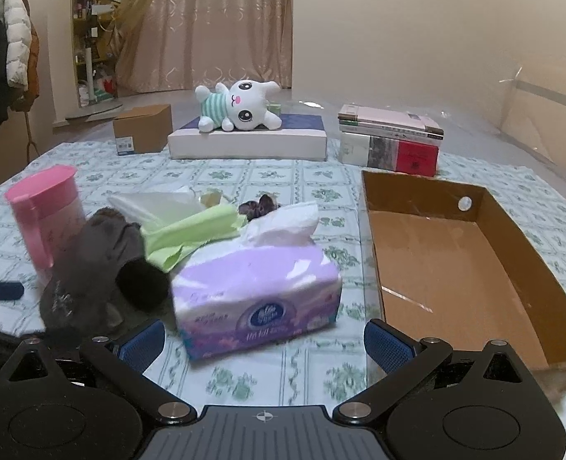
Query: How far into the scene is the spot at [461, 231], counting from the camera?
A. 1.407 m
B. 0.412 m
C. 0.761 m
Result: B
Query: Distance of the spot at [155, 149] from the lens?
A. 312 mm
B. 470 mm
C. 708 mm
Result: C
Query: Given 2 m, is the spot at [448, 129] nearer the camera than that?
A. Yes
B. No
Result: A
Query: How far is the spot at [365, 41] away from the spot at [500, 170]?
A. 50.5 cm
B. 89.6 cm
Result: B
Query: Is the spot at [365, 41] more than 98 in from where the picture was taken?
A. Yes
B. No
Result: B
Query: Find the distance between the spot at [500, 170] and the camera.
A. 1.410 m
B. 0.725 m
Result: B
